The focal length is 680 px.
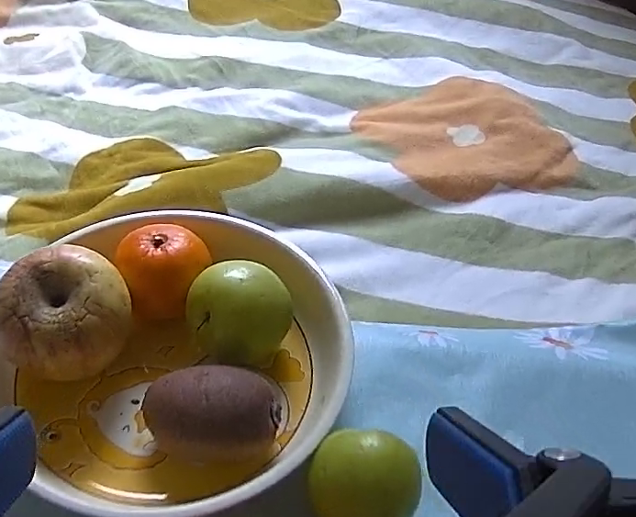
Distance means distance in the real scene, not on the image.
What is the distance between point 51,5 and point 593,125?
2.977 ft

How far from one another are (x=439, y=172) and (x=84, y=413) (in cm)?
55.2

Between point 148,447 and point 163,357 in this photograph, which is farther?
point 163,357

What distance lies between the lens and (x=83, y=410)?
340mm

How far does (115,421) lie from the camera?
33.8 cm

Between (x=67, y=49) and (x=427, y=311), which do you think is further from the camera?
(x=67, y=49)

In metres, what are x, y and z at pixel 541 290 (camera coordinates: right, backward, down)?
(0.228, -0.671, 0.032)

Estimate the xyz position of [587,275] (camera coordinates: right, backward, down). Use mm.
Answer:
(285, -683, 18)

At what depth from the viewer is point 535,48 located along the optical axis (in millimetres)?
1044

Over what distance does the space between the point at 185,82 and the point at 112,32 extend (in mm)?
191

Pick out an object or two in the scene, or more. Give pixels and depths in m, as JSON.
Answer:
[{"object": "cream bowl", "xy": [336, 333], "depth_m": 0.355}, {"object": "flowered quilt", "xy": [217, 85], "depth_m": 0.929}, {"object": "wrinkled apple", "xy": [60, 315], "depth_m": 0.315}, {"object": "green apple", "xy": [239, 310], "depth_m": 0.342}, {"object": "cloth-covered table", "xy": [538, 370], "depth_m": 0.383}, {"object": "kiwi", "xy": [214, 413], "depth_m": 0.308}]

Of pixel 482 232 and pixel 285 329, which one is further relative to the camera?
pixel 482 232

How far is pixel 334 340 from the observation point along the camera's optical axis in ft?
1.169

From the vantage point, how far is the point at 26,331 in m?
0.308

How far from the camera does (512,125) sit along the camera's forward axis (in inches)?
34.13

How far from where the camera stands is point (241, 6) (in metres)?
1.074

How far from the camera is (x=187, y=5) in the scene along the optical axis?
1.084 metres

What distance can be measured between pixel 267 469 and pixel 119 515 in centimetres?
6.9
